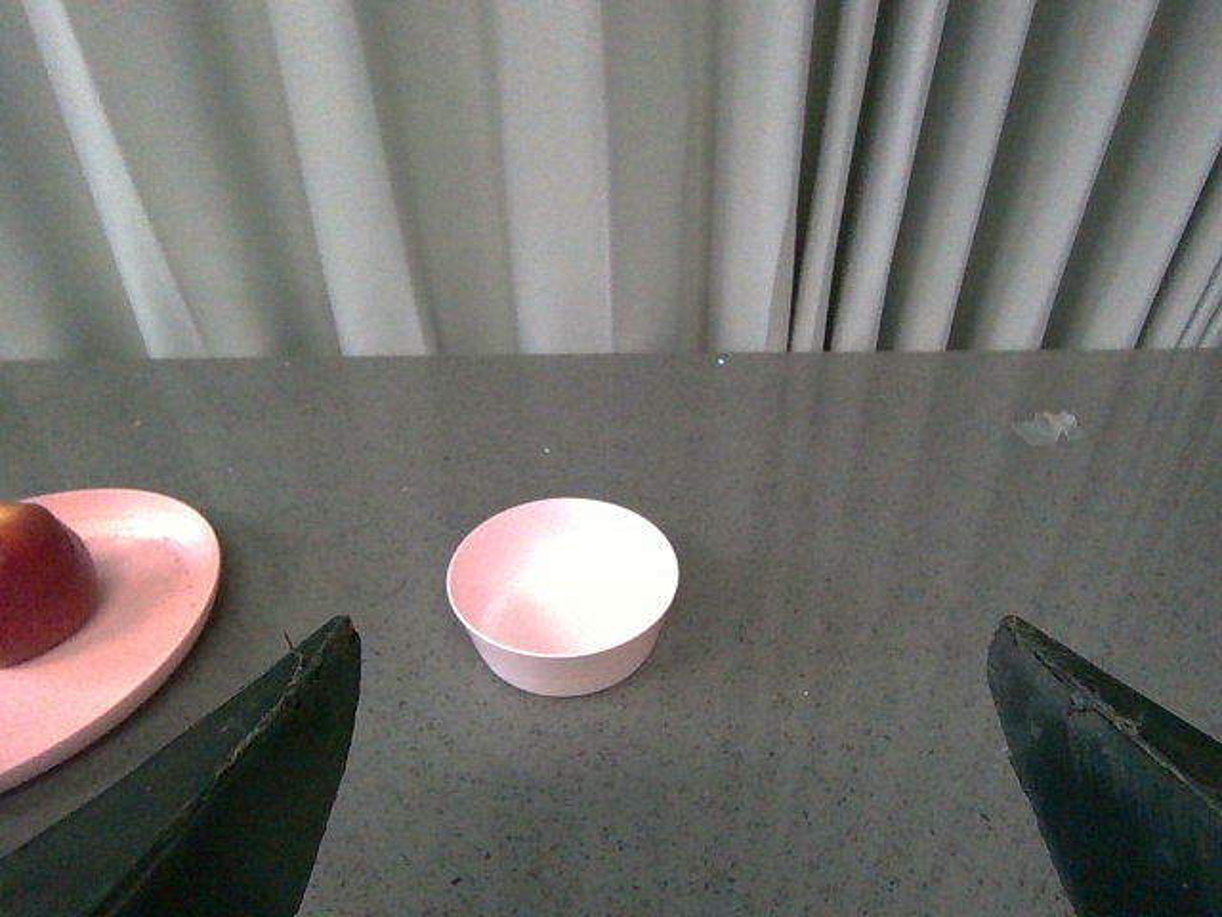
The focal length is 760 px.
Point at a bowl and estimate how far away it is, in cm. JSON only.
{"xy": [562, 583], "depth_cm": 45.9}
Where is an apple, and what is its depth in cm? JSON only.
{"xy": [48, 574], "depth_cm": 39.9}
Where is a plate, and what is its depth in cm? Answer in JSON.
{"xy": [155, 549], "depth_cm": 47.9}
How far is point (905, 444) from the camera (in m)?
0.595
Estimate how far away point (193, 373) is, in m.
0.716
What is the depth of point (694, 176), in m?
0.653
